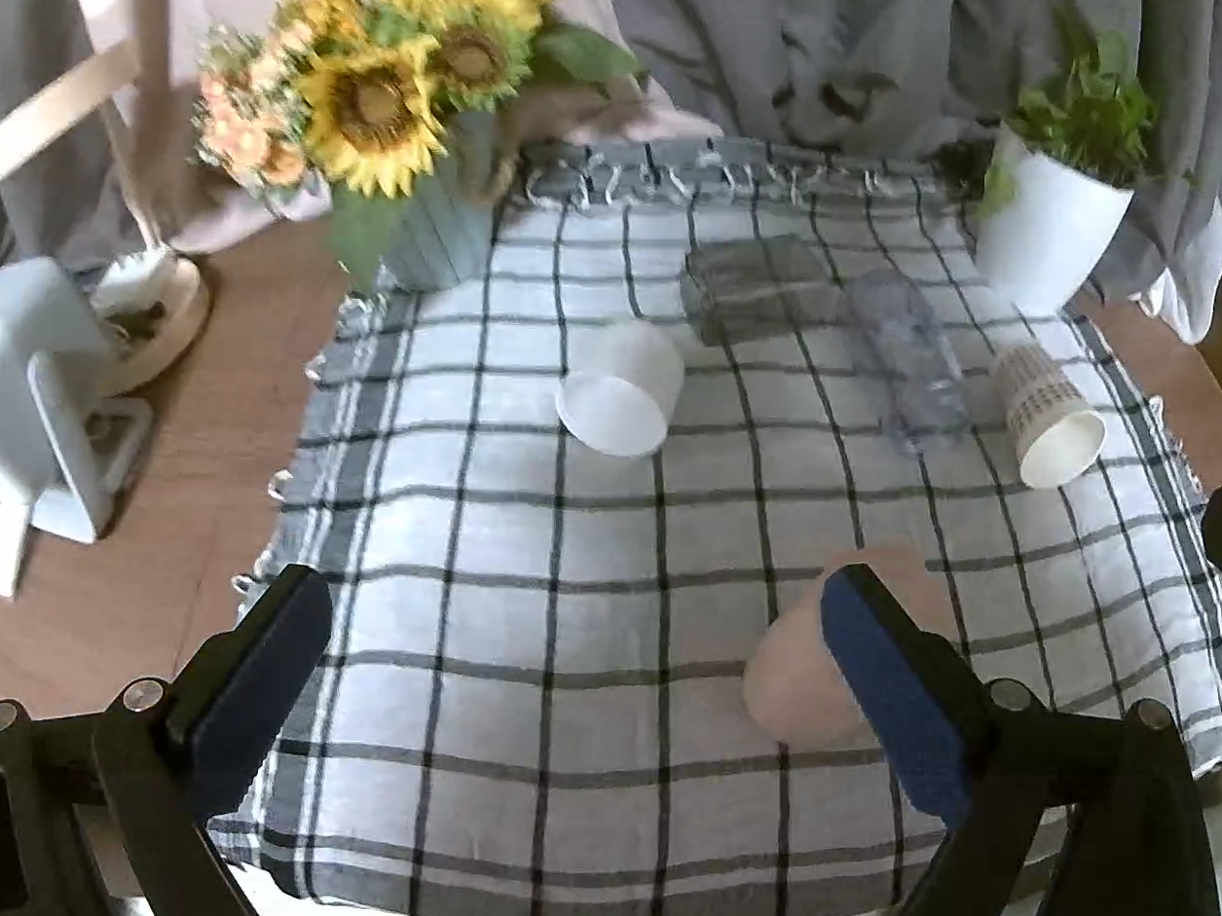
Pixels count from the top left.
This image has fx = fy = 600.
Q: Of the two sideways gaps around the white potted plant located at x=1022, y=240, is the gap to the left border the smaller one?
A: No
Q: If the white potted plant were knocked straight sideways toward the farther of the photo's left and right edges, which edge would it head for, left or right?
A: Left
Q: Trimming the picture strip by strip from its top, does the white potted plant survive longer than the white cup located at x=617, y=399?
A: No
